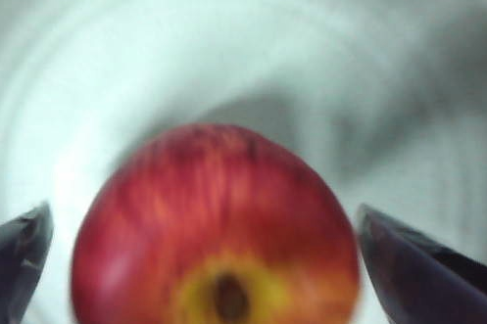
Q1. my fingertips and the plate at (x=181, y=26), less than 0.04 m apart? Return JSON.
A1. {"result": false}

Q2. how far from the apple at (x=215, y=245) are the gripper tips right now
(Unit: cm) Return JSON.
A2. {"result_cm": 5.0}

